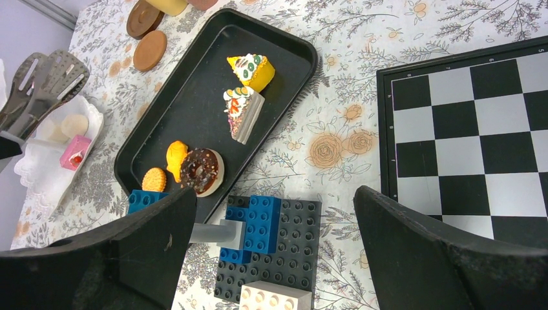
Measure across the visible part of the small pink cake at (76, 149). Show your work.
Real size ≈ 7.2 cm
Endpoints: (65, 168), (85, 136)
Size in the image = sqrt((85 - 65)^2 + (168 - 136)^2) = 38 px
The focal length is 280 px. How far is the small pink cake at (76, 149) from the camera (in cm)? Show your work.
Distance = focal length * real size / size in the image = 280 * 7.2 / 38 = 53.1 cm
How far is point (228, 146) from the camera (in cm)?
40.6
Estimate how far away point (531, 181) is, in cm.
22.5
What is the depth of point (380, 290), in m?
0.114
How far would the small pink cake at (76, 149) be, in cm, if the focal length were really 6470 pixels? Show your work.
Distance = focal length * real size / size in the image = 6470 * 7.2 / 38 = 1225.9 cm
